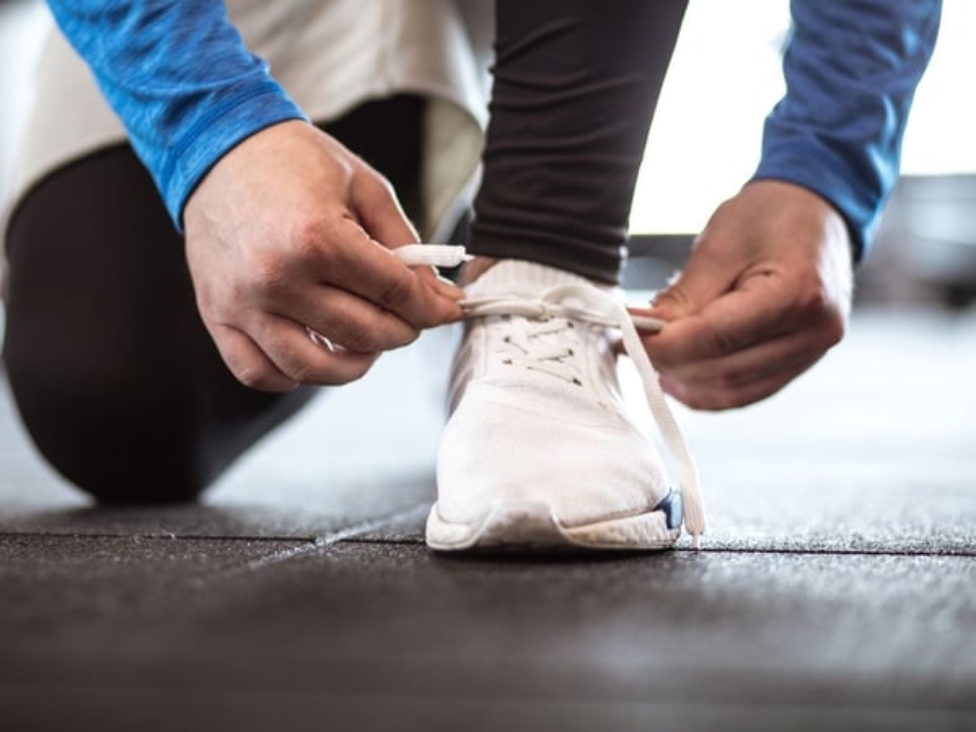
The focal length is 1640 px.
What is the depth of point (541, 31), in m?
0.825
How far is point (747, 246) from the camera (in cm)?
83.2
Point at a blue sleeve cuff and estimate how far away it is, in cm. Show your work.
Pixel: (217, 139)
Opposite edges: (160, 189), (277, 87)
Size in pixels = sqrt((277 - 160)^2 + (189 - 87)^2) = 155 px
Actual size: about 7.2 cm
Distance from the camera = focal length * actual size / size in pixels = 1640 * 7.2 / 155 = 76.2 cm
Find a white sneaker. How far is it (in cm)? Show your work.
Pixel: (551, 427)
Opposite edges: (505, 261), (587, 548)
Size in pixels = sqrt((587 - 505)^2 + (548 - 261)^2) = 298 px
Actual size: about 13.4 cm
Distance from the camera = focal length * actual size / size in pixels = 1640 * 13.4 / 298 = 73.7 cm
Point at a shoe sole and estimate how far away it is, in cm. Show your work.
Pixel: (548, 530)
Opposite edges: (427, 530), (678, 533)
Size in pixels = sqrt((678 - 427)^2 + (533 - 530)^2) = 251 px
Actual size: about 10.6 cm
Distance from the camera = focal length * actual size / size in pixels = 1640 * 10.6 / 251 = 69.3 cm
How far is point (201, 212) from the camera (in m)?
0.759
